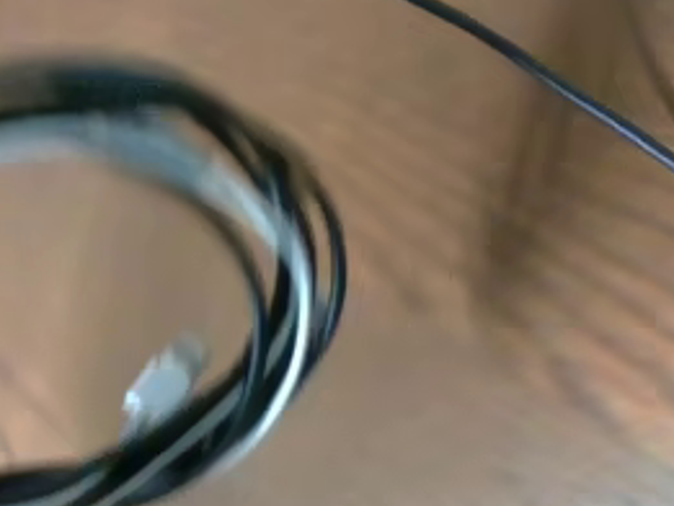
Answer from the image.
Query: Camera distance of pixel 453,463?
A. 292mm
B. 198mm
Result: A. 292mm
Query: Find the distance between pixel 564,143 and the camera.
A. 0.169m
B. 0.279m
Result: B. 0.279m
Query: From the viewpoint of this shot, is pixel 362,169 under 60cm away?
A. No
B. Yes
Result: B. Yes
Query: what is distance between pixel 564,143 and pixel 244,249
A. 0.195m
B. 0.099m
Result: A. 0.195m
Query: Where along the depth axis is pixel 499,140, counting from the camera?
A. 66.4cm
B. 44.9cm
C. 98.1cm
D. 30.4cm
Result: D. 30.4cm
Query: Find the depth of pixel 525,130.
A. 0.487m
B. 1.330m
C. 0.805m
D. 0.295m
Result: D. 0.295m
